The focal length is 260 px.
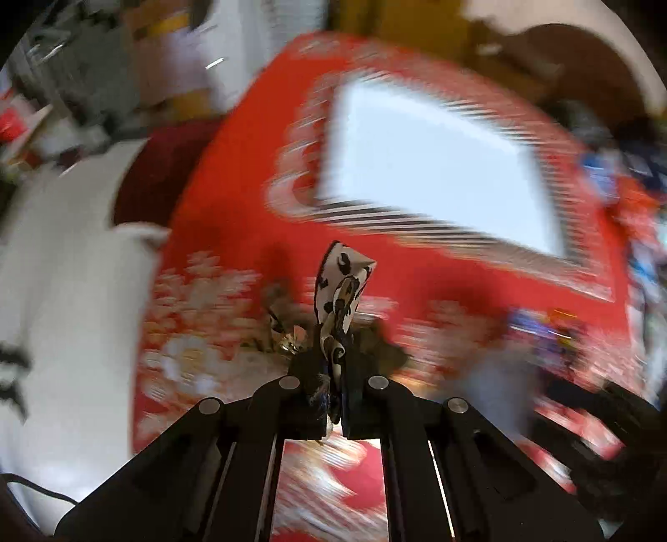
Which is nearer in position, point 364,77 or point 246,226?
point 246,226

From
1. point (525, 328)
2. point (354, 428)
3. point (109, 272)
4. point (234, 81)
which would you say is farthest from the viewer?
point (109, 272)

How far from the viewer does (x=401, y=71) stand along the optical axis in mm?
325

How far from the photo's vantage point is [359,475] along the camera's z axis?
0.143 metres

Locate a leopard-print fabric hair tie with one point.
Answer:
[342, 284]

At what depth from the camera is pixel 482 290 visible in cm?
20.2

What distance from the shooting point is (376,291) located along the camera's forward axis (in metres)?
0.191

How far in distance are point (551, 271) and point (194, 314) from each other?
1.114ft

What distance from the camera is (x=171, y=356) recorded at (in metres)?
0.156

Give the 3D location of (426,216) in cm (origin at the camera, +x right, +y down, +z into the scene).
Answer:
(8.6, -5.1, 21.7)

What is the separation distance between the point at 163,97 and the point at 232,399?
91.1 centimetres

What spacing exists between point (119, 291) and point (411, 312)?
119.9 centimetres

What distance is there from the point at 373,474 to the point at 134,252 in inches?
48.39

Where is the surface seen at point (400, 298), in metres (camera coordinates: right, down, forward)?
(0.054, 0.020, 0.191)

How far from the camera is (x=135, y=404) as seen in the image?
0.138 m

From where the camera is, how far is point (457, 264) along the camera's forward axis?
0.207 meters

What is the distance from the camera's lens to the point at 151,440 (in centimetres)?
13.0

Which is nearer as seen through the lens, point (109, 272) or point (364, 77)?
point (364, 77)
